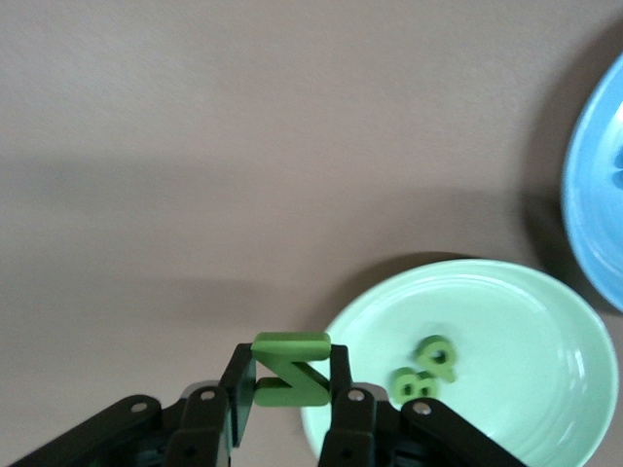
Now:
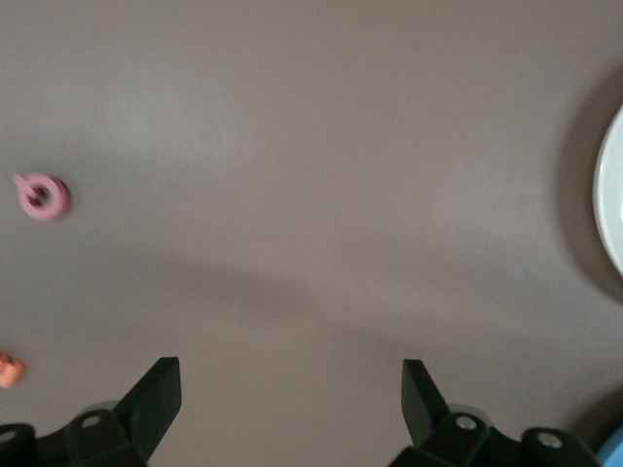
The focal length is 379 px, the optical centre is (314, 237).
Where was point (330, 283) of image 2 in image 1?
out of view
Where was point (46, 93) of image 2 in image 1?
out of view
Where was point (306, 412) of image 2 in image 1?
[207, 148]
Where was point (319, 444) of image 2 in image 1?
[233, 188]
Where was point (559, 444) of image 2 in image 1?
on the gripper
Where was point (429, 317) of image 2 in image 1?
out of view
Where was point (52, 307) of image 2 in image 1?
out of view
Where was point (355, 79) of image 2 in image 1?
out of view
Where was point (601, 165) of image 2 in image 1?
out of view
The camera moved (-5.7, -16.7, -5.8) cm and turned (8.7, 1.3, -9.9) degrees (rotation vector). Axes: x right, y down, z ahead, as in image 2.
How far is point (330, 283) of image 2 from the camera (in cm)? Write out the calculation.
Match in image 1: out of view, so can't triangulate
Estimated depth ~ 28.2 cm
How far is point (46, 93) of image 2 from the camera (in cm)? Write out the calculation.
Match in image 1: out of view, so can't triangulate
Estimated depth ~ 27.7 cm
